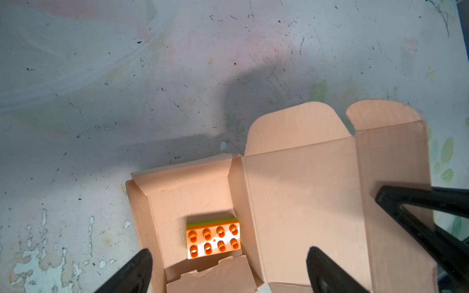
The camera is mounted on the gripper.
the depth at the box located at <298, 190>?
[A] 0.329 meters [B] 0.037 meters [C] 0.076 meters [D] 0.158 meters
[D]
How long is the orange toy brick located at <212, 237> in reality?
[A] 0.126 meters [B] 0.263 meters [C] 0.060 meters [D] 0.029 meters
[C]
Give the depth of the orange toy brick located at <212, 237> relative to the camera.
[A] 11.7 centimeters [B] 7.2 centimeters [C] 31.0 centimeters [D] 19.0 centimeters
[D]
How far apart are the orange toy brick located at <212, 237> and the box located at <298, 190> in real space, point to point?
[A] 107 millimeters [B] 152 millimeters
[A]
